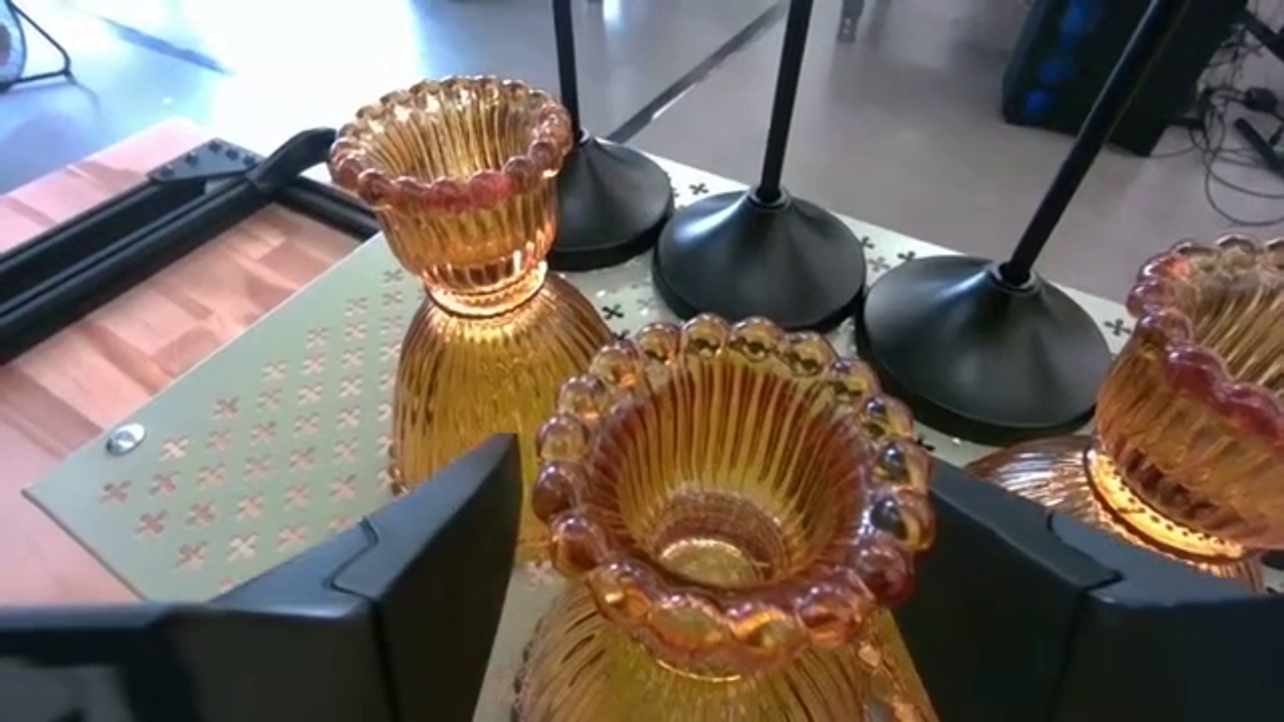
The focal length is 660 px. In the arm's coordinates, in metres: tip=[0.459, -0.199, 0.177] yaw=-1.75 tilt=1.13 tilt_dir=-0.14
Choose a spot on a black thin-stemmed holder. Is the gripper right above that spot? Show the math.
Black thin-stemmed holder: at (984, 343)
Going straight down, the gripper lands at: (696, 471)
Offset right in the picture ~ 0.079 m
Offset up in the picture ~ 0.059 m
Picture right, in the arm's axes = (cos(yaw), sin(yaw)) = (cos(-1.75), sin(-1.75)) = (-0.178, -0.984)
Picture up, in the arm's axes = (-sin(yaw), cos(yaw)) = (0.984, -0.178)
Move = offset right * picture right + offset up * picture up = 0.079 * (-0.178, -0.984) + 0.059 * (0.984, -0.178) = (0.044, -0.088) m
Goal = tip + move = (0.459, -0.199) + (0.044, -0.088) = (0.503, -0.287) m
Length of the move = sqrt(0.044**2 + (-0.088)**2) = 0.098 m
Lined up (within 0.02 m)? 0.098 >= 0.02, so no
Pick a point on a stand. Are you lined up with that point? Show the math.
Stand: at (612, 183)
Going straight down, the gripper lands at: (696, 471)
Offset right in the picture ~ -0.020 m
Offset up in the picture ~ 0.138 m
Picture right, in the arm's axes = (cos(yaw), sin(yaw)) = (cos(-1.75), sin(-1.75)) = (-0.178, -0.984)
Picture up, in the arm's axes = (-sin(yaw), cos(yaw)) = (0.984, -0.178)
Move = offset right * picture right + offset up * picture up = -0.020 * (-0.178, -0.984) + 0.138 * (0.984, -0.178) = (0.139, -0.005) m
Goal = tip + move = (0.459, -0.199) + (0.139, -0.005) = (0.598, -0.204) m
Length of the move = sqrt(0.139**2 + (-0.005)**2) = 0.139 m
Lined up (within 0.02 m)? 0.139 >= 0.02, so no
